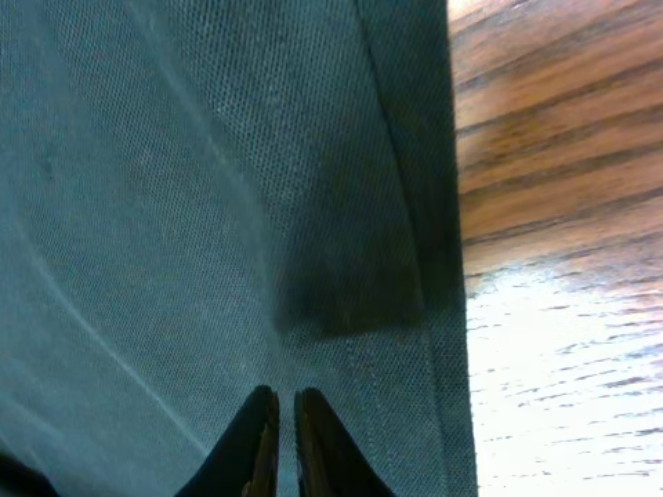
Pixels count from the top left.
Query: what is distance of the spot at pixel column 593, row 278 to the camera
Result: 3.6in
Query: Which has the larger depth value, the spot at pixel column 439, row 465 or the spot at pixel column 395, row 200?
Result: the spot at pixel column 439, row 465
Query: Please report the distance between the lens and the spot at pixel column 207, row 221.
Result: 4.5in
Query: Depth to the spot at pixel column 551, row 28, please.
Result: 3.1in
Query: Estimate the distance between the camera and the spot at pixel column 202, row 137.
Result: 4.0in
Query: Compute the depth of the spot at pixel column 537, row 367 in camera coordinates.
Result: 4.1in
